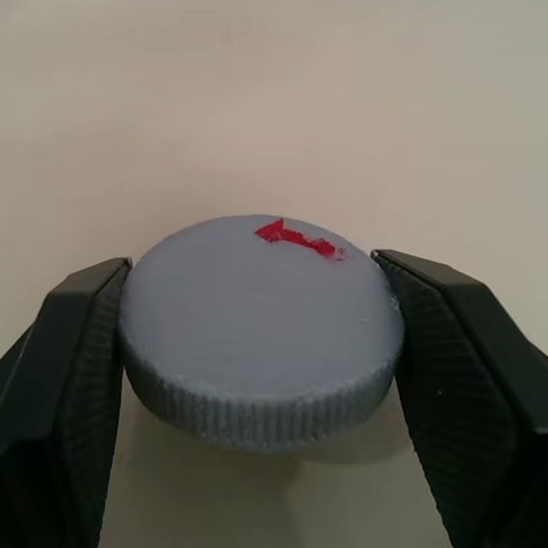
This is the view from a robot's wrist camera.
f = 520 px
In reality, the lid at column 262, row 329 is 0.045 meters wide.
